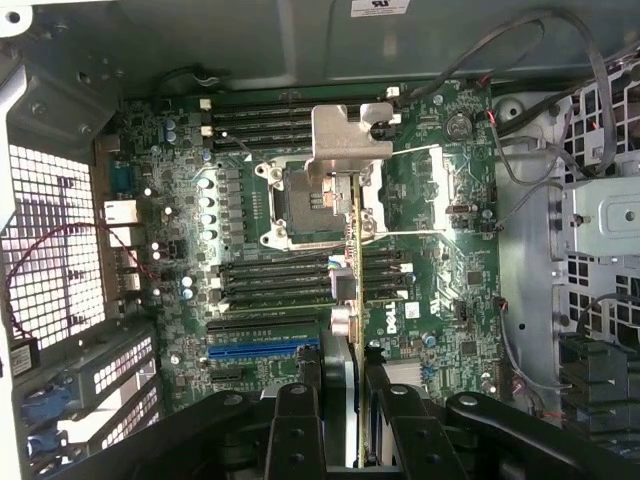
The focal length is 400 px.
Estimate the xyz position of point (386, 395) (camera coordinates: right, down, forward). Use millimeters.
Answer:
(18, 41, 107)

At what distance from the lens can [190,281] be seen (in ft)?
1.023

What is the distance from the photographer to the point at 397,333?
0.325 meters

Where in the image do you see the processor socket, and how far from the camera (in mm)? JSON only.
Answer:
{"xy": [305, 194], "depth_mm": 315}

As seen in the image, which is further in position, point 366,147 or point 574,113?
point 574,113

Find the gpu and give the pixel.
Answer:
(358, 261)

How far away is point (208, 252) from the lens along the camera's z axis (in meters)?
0.318

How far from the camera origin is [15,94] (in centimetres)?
17.9

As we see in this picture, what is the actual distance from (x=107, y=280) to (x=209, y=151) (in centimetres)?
12.4

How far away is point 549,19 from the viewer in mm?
223

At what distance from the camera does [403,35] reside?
0.786 feet

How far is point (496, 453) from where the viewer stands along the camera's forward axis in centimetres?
9.3

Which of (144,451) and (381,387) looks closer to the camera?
(144,451)

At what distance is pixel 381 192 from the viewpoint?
12.20 inches

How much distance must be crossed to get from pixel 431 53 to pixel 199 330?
27.3 centimetres

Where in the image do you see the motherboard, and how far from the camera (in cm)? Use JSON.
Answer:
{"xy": [450, 259], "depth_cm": 32.3}

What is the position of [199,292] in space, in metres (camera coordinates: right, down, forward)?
(-0.097, 0.039, 0.320)

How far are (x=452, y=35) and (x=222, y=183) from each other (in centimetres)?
19.3

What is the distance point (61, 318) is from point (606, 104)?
0.356 meters

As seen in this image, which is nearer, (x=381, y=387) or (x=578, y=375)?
(x=381, y=387)
